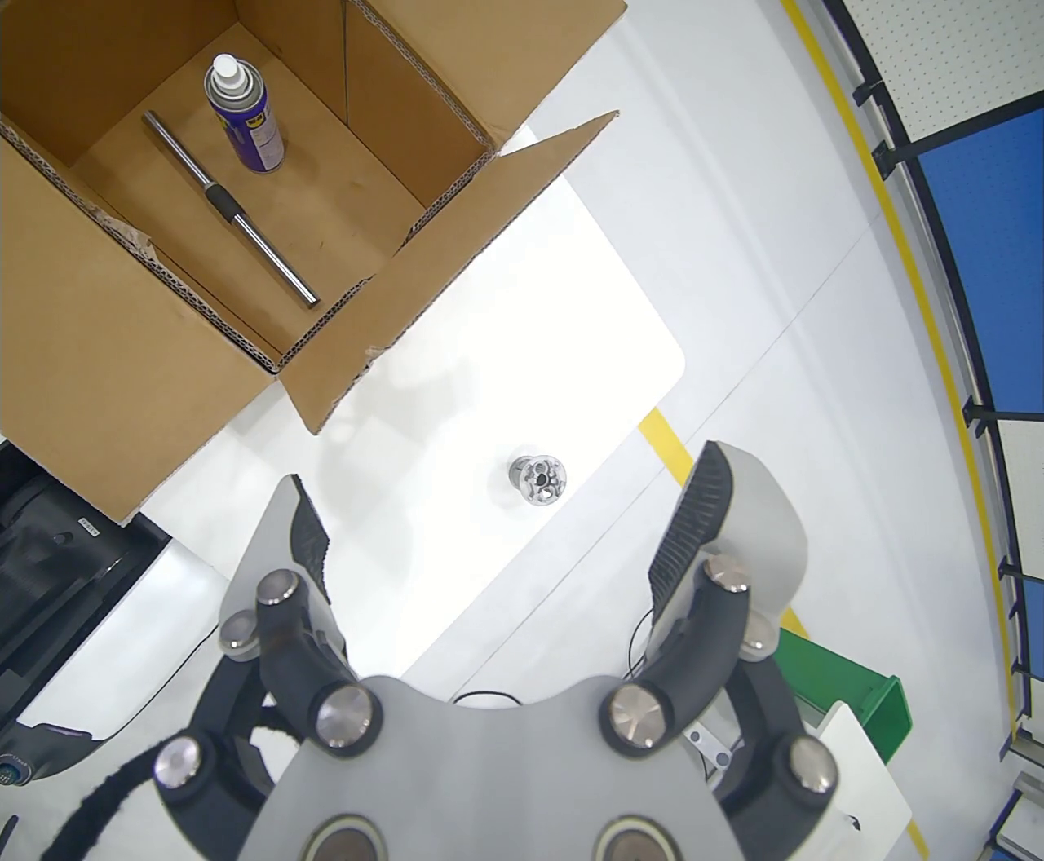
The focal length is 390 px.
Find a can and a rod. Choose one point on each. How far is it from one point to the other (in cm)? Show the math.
Can: at (243, 113), depth ≈ 28.9 cm
Rod: at (230, 209), depth ≈ 35.9 cm
Offset in the image plane ≈ 6.8 cm
Depth offset = 35.9 - 28.9 = 7.0 cm
Total distance = sqrt(offset in the image plane^2 + depth offset^2) = sqrt(6.8^2 + 7.0^2) = 9.8 cm
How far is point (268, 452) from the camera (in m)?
0.409
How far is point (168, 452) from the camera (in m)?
0.238
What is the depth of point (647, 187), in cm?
123.6
